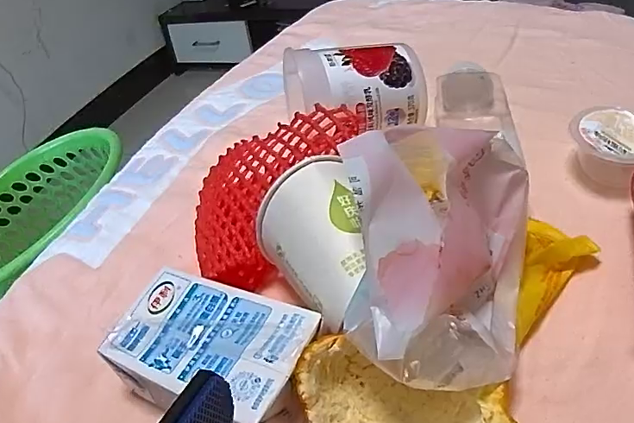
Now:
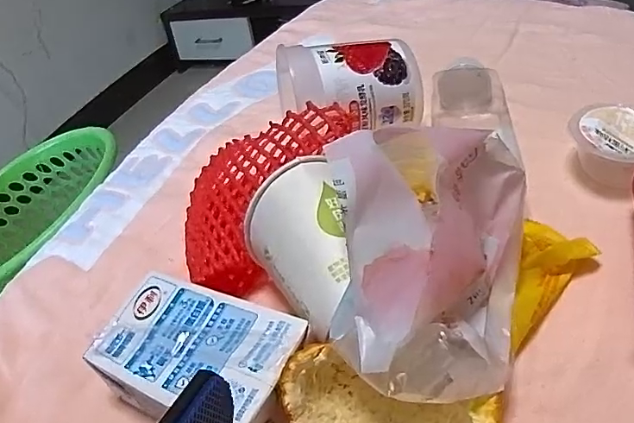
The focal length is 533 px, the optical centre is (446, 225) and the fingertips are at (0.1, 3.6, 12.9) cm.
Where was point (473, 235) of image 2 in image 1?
[479, 232]
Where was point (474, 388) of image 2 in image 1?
[483, 376]
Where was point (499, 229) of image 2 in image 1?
[504, 226]
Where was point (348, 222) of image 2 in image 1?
[364, 217]
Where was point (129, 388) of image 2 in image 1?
[144, 380]
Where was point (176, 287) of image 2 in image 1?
[189, 282]
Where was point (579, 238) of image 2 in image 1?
[580, 236]
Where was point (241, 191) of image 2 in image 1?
[250, 190]
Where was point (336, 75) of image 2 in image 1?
[343, 78]
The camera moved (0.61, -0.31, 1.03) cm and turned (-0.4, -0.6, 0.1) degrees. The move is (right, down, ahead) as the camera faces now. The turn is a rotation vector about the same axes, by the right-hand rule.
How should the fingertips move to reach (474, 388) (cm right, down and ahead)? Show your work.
Same point in image 1: (483, 376)
Lens distortion: small
With the camera's turn undone = (483, 376) rotated by (0.4, 0.6, -0.1) degrees = (489, 372)
Shift in y = 372 − 388 = -16 px
Pixels from centre = 372 − 225 = 147 px
Depth = (focal length × move down − pixels from centre × move ahead) / shift = (533 × (-0.31) − 147 × 1.03) / (-16) = (-165.23 − 151.41) / (-16) = -316.64 / (-16) = 19.8 cm
Right of the camera ≈ 1.1 cm
Down from the camera ≈ 6.2 cm
Offset = (right, down, depth) − fingertips = (1.1, 6.2, 19.8) − (0.1, 3.6, 12.9) = (1.0, 2.6, 6.9) cm
Between the fingers? no
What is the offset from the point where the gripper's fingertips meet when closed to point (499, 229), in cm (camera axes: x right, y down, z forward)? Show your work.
Same point in image 1: (504, 226)
Lens distortion: small
With the camera's turn undone = (504, 226) rotated by (0.4, 0.6, -0.1) degrees = (510, 222)
Shift in x = 510 − 499 = 11 px
Pixels from centre = 510 − 446 = 64 px
Depth = (focal length × move right − pixels from centre × move ahead) / shift = (533 × 0.61 − 64 × 1.03) / 11 = (325.13 − 65.92) / 11 = 259.21 / 11 = 23.6 cm
Right of the camera = (x − centre x) × depth / focal length = (499 − 446) × 23.6 / 533 = 2.3 cm
Down from the camera = (y − centre y) × depth / focal length = (229 − 225) × 23.6 / 533 = 0.2 cm
Offset = (right, down, depth) − fingertips = (2.3, 0.2, 23.6) − (0.1, 3.6, 12.9) = (2.2, -3.4, 10.7) cm
Between the fingers? no
